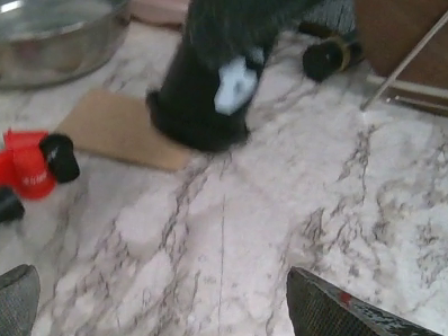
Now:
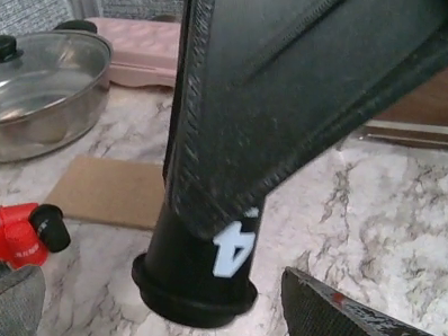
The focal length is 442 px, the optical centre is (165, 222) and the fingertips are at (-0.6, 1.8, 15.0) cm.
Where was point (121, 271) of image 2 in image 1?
[129, 208]
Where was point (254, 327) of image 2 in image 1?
[262, 277]
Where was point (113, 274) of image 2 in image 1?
[121, 211]
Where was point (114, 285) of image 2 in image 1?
[121, 222]
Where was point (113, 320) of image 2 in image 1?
[118, 256]
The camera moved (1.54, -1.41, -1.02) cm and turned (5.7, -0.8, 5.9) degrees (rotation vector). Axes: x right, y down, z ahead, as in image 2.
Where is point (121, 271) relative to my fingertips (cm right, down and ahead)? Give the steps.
In image 1: (129, 208)
Lens distortion: small, but the shift is too small to rely on once the turn is undone
Depth ≈ 40.7 cm
Right of the camera = (x - centre x) · depth / focal length = (121 - 165) · 40.7 / 442 = -4.1 cm
Down from the camera = (y - centre y) · depth / focal length = (271 - 222) · 40.7 / 442 = 4.5 cm
From the fingertips = (right, down, depth) - fingertips = (-4.1, 4.5, 40.7) - (-0.6, 1.8, 15.0) = (-3.5, 2.7, 25.7) cm
Between the fingers? no
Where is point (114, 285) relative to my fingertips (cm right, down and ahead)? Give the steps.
In image 1: (121, 222)
Lens distortion: small, but the shift is too small to rely on once the turn is undone
Depth ≈ 39.5 cm
Right of the camera = (x - centre x) · depth / focal length = (114 - 165) · 39.5 / 442 = -4.6 cm
Down from the camera = (y - centre y) · depth / focal length = (285 - 222) · 39.5 / 442 = 5.6 cm
From the fingertips = (right, down, depth) - fingertips = (-4.6, 5.6, 39.5) - (-0.6, 1.8, 15.0) = (-4.0, 3.8, 24.5) cm
Between the fingers? no
